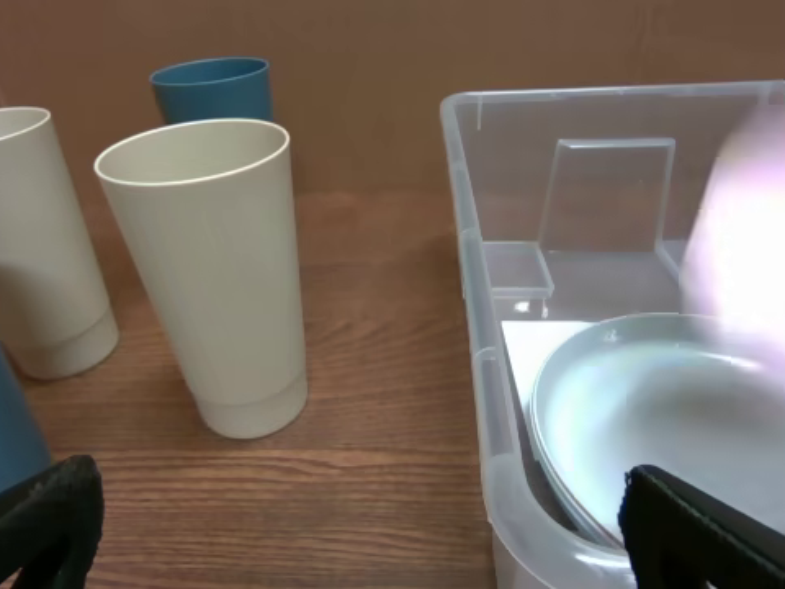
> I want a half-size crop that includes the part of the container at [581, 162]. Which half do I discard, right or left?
Left
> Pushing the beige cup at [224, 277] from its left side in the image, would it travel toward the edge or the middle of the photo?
The middle
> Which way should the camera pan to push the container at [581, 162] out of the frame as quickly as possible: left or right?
Left
